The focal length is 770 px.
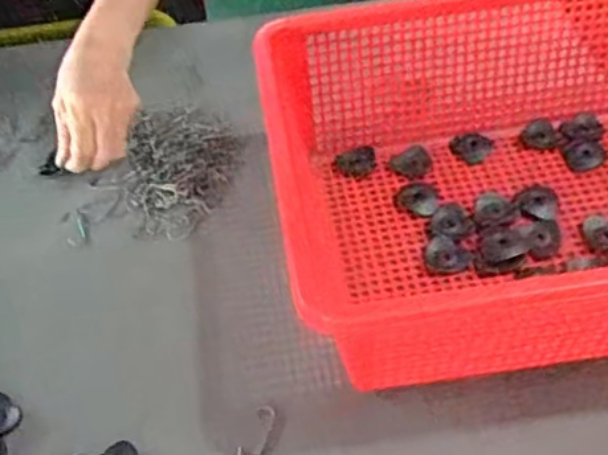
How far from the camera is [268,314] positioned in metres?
0.583

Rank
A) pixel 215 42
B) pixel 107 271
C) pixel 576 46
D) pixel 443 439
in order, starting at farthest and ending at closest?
pixel 215 42
pixel 576 46
pixel 107 271
pixel 443 439

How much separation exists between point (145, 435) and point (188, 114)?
13.37 inches

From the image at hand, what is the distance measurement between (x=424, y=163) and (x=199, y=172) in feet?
0.653

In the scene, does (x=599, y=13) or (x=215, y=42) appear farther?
(x=215, y=42)

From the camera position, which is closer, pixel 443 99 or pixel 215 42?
pixel 443 99

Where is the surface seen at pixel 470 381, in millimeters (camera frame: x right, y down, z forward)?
(112, 104, 526)

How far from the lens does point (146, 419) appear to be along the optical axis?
0.518 meters

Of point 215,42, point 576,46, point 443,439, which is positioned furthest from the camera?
point 215,42

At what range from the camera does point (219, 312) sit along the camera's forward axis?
0.584m

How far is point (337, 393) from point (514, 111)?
32.1cm

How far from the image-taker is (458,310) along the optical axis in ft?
1.386

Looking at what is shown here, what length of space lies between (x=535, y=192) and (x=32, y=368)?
1.373 feet

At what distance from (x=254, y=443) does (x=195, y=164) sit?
28.0 centimetres

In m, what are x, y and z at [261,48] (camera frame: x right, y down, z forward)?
(-0.034, -0.145, 0.625)

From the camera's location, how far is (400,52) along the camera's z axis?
0.656 m

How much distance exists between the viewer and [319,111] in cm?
67.3

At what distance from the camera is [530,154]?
0.680 metres

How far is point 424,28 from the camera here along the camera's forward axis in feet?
2.118

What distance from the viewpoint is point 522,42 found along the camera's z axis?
0.666 metres

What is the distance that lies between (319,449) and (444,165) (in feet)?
0.939

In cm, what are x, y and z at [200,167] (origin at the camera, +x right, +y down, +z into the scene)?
(-9.3, -5.4, 69.1)

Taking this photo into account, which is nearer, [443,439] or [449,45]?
[443,439]
